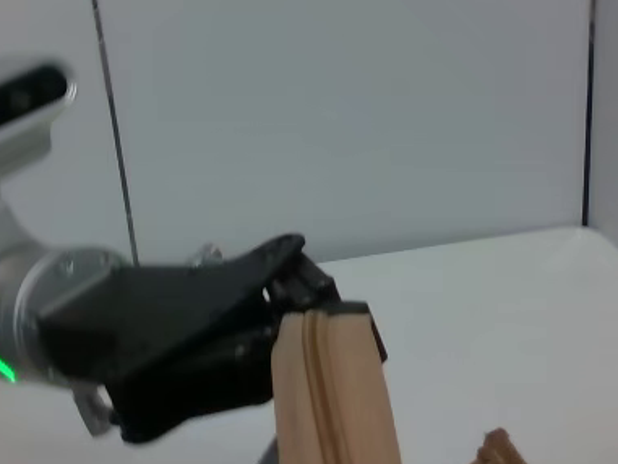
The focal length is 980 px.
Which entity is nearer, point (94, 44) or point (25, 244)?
point (25, 244)

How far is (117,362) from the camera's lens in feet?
0.98

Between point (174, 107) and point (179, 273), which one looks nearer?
point (179, 273)

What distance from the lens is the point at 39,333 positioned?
1.143 ft

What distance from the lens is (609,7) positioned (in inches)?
31.43

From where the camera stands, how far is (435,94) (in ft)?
2.71

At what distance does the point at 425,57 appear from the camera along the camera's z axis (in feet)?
2.65

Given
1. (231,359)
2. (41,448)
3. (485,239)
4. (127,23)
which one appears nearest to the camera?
(231,359)

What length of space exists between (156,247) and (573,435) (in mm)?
383

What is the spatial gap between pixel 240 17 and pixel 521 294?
31.0 cm

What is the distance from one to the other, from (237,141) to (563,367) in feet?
1.03

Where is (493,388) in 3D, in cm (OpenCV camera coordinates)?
(12.3, 10.4, 66.4)

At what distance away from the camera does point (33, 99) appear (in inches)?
14.46

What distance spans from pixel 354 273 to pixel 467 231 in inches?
4.98

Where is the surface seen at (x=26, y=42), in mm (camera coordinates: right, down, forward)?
(-214, -144, 740)

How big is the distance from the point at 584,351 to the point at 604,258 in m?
0.15

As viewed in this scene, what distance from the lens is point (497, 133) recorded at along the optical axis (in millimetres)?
851

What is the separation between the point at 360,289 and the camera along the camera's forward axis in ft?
2.63

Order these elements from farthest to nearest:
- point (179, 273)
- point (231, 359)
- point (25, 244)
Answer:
point (25, 244)
point (179, 273)
point (231, 359)

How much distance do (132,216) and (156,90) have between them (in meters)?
0.11

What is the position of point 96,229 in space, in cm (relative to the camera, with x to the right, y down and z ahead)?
(-17.8, -0.2, 82.2)

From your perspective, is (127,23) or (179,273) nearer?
(179,273)

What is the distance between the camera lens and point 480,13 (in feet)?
2.63
